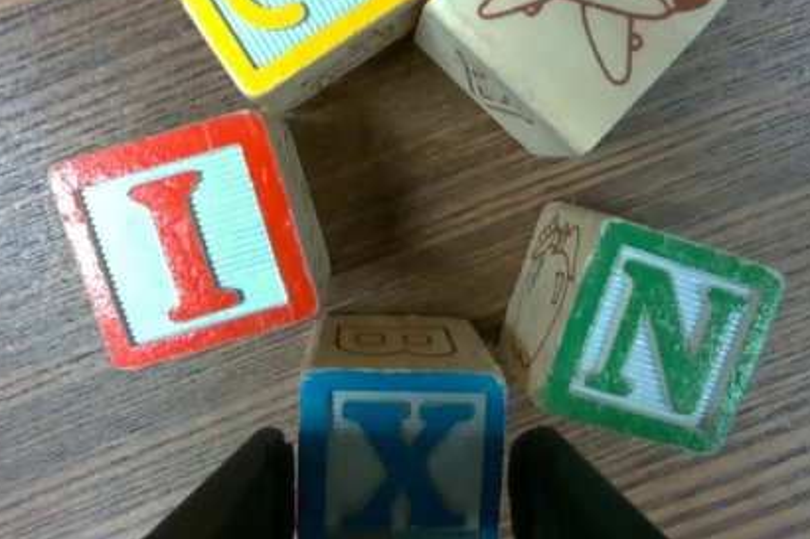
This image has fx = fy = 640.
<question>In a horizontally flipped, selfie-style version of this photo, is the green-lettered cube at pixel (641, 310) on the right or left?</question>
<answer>left</answer>
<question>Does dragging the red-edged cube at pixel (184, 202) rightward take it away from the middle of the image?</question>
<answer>no</answer>
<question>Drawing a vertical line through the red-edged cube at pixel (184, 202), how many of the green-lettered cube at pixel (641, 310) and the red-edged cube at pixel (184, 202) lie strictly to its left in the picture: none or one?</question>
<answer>none</answer>
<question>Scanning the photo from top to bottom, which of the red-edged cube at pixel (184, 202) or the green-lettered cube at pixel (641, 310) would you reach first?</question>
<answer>the red-edged cube</answer>
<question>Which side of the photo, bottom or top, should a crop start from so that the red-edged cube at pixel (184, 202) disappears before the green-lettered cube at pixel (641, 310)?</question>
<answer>top</answer>
